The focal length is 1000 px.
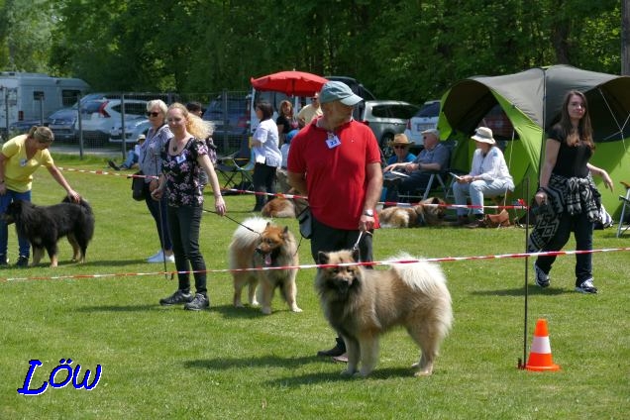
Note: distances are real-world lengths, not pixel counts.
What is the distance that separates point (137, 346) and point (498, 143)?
370 inches

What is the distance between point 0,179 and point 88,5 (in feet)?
93.5

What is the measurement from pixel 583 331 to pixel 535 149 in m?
6.42

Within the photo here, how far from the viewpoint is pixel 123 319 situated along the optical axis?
832cm

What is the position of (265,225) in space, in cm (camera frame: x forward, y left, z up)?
(863, 42, -13)

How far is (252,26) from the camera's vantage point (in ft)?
103

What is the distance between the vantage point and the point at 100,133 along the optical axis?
29719 millimetres

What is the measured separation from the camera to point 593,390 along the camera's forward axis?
19.3 feet

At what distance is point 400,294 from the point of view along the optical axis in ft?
20.5

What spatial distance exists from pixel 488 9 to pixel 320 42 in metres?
7.42

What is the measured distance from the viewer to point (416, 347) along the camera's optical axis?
719 cm

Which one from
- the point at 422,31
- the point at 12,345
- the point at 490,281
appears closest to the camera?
the point at 12,345

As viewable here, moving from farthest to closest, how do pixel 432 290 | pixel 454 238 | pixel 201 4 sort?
pixel 201 4 → pixel 454 238 → pixel 432 290

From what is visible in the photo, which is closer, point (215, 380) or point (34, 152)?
point (215, 380)

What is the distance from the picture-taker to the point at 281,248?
834cm

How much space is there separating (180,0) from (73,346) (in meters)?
29.1

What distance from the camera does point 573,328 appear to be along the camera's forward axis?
7.70 meters

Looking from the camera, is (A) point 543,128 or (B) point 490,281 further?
(A) point 543,128

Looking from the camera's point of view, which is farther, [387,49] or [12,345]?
[387,49]

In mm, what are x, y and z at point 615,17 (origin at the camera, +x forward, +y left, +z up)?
(23828, -7145, 4579)

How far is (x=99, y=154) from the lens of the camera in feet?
94.7

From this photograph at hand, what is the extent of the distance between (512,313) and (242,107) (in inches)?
760

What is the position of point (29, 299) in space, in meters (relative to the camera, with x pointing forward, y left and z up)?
(9.26, 2.64, -0.83)
